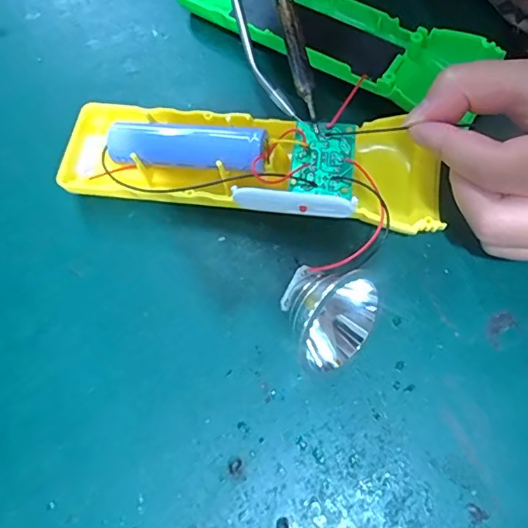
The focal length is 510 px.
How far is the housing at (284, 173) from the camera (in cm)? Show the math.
Endpoints: (69, 137), (438, 183)
Real size ≈ 16.2 cm
Size in the image = sqrt((438 - 69)^2 + (183 - 137)^2) = 372 px
Distance from the camera = focal length * real size / size in the image = 510 * 16.2 / 372 = 22.2 cm
